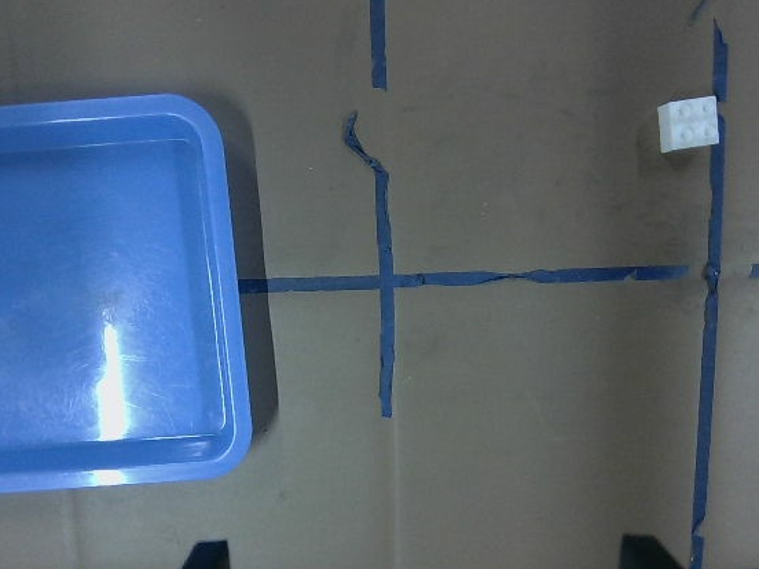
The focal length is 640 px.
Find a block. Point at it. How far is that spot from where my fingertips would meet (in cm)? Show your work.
Where the fingertips would meet: pixel (421, 551), depth ≈ 16.0 cm
Block: pixel (688, 121), depth ≈ 43.0 cm
Ahead = object depth - fingertip depth = 43.0 - 16.0 = 27.0 cm
Right of the fingertips ≈ 20.0 cm
Down from the fingertips ≈ -19.2 cm
Distance = √(ahead² + right² + down²) = √(27.0² + 20.0² + (-19.2)²) = 38.7 cm
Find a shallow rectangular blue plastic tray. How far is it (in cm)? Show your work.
Position in the image: (88, 363)
Edge pixels: (65, 101), (92, 484)
Size in the image = √((92 - 65)² + (484 - 101)²) = 384 px
Real size ≈ 26.3 cm
Depth = focal length · real size / size in the image = 640 · 26.3 / 384 = 43.8 cm
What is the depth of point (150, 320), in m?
0.469
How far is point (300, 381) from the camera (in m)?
0.477
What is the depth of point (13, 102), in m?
0.448
